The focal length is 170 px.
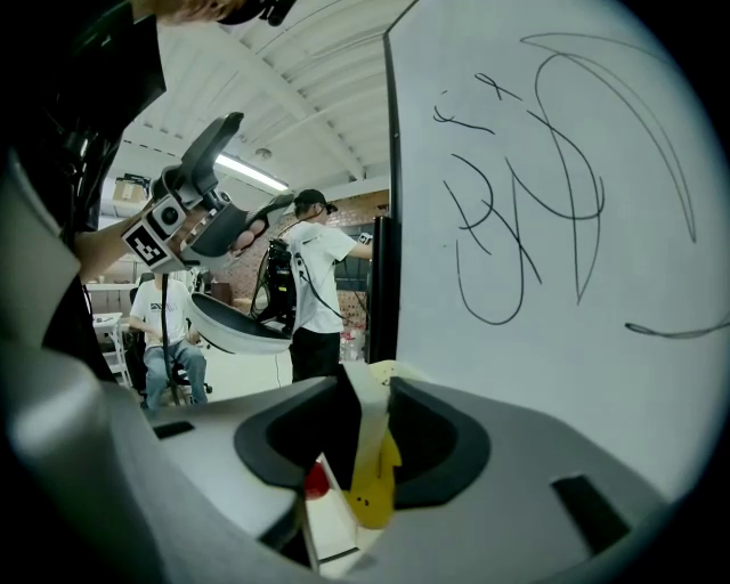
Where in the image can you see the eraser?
[371,462]

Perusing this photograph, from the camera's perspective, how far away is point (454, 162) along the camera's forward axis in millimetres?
114

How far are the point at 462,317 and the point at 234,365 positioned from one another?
2708 mm

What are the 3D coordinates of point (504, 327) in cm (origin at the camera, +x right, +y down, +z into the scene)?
(9.1, 2.4, 9.0)

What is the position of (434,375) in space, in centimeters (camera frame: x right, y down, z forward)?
(6.5, 7.7, 14.1)

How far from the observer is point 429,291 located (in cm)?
14.7

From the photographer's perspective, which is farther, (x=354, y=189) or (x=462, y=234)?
(x=354, y=189)

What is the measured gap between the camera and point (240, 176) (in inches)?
83.32

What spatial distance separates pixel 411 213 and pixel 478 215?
0.239ft

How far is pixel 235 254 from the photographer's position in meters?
0.161

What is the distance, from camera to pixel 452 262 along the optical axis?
0.413 feet

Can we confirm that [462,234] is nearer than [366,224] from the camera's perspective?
Yes

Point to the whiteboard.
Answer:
[548, 342]

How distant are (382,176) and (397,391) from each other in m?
2.931

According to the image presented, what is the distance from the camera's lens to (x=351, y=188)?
257.9 centimetres

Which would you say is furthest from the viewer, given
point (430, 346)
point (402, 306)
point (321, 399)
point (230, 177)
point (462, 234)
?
point (230, 177)

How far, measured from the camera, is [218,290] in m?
3.189

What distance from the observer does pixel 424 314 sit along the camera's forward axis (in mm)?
152

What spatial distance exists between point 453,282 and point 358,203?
278.7 centimetres
